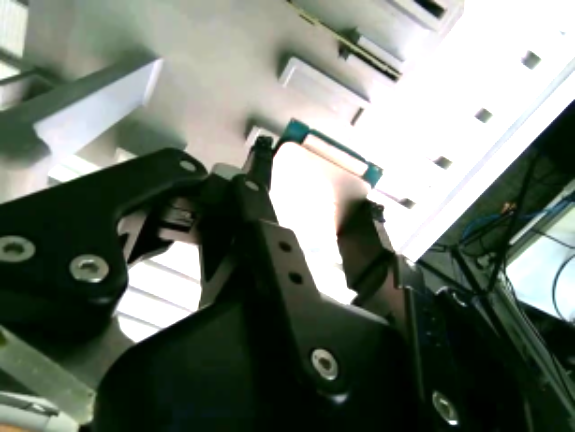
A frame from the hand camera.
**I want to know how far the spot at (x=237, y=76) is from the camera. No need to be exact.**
The depth of the spot at (x=237, y=76) is 22 cm.

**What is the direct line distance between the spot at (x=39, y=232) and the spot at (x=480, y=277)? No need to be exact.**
A string stretched from the spot at (x=39, y=232) to the spot at (x=480, y=277) would measure 127 cm.

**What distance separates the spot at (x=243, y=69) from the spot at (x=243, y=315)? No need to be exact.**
The real-world distance between the spot at (x=243, y=69) and the spot at (x=243, y=315) is approximately 18 cm.

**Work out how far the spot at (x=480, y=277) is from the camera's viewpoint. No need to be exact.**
The camera sees the spot at (x=480, y=277) at a depth of 113 cm.

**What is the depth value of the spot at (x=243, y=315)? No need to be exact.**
Measured from the camera, the spot at (x=243, y=315) is 7 cm away.

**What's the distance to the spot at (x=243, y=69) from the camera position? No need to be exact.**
The spot at (x=243, y=69) sits 22 cm from the camera.

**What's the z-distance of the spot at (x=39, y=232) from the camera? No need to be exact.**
Relative to the camera, the spot at (x=39, y=232) sits at a depth of 7 cm.

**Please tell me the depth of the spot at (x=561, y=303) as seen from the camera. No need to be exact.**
By my estimate, the spot at (x=561, y=303) is 131 cm from the camera.

